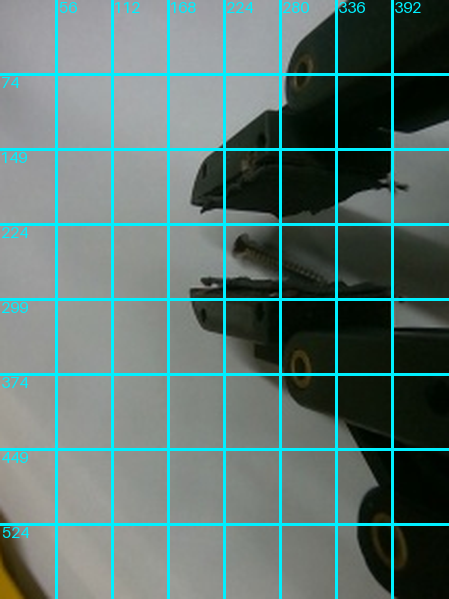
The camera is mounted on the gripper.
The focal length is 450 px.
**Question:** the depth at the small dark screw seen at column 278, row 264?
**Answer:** 0.108 m

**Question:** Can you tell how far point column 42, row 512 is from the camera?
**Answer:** 0.139 m

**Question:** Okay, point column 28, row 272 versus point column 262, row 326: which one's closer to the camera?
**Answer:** point column 262, row 326

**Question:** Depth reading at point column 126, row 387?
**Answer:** 0.128 m

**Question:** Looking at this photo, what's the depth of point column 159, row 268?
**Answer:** 0.126 m

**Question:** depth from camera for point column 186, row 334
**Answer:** 0.120 m

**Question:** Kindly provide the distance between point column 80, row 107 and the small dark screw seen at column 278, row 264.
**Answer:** 0.091 m

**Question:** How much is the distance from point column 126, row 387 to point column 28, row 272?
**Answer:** 0.058 m

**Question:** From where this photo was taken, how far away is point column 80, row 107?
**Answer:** 0.148 m

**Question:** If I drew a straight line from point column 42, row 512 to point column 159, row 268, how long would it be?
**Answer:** 0.085 m

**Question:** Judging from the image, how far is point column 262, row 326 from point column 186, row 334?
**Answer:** 0.054 m

